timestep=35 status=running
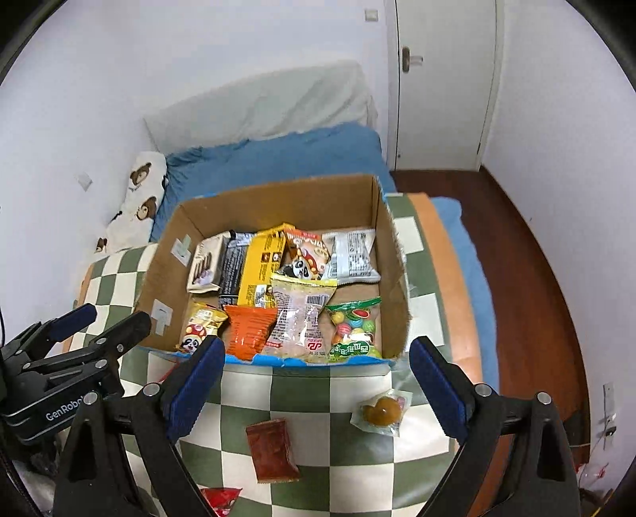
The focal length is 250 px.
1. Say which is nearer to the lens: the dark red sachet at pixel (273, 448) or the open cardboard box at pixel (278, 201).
the dark red sachet
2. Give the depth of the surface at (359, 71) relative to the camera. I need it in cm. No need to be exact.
about 113 centimetres
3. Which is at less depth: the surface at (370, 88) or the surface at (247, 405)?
the surface at (247, 405)
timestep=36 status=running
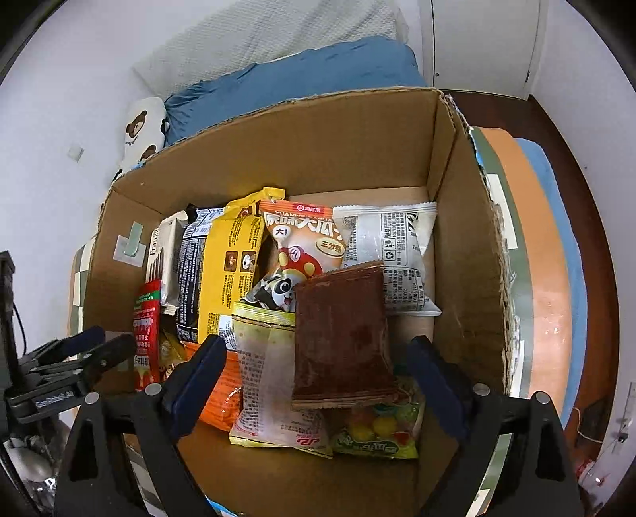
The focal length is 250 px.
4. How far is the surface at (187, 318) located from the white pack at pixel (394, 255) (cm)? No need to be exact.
about 20 centimetres
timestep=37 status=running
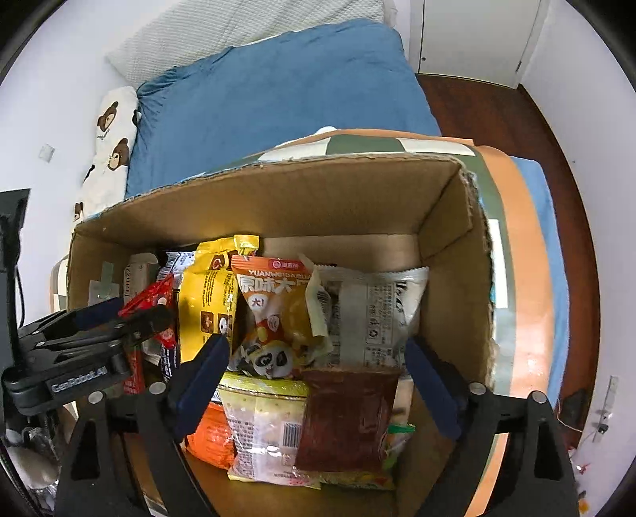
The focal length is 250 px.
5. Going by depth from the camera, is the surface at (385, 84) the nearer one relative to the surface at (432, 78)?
yes
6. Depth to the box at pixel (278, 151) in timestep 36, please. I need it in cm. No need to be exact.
about 18 centimetres
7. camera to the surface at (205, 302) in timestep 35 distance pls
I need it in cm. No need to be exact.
about 39 centimetres
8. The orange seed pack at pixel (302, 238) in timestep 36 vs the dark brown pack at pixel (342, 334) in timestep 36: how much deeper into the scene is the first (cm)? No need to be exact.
about 5 centimetres
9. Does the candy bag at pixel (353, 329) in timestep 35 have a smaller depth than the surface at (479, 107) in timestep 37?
yes
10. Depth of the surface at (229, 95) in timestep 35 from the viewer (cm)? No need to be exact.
about 122 centimetres
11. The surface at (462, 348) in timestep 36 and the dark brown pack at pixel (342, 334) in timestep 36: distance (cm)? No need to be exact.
about 8 centimetres
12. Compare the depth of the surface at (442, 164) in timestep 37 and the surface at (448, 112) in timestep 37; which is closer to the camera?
the surface at (442, 164) in timestep 37
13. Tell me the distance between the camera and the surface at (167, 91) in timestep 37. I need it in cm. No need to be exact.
about 90 centimetres
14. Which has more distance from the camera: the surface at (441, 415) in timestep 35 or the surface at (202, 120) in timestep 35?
the surface at (202, 120) in timestep 35
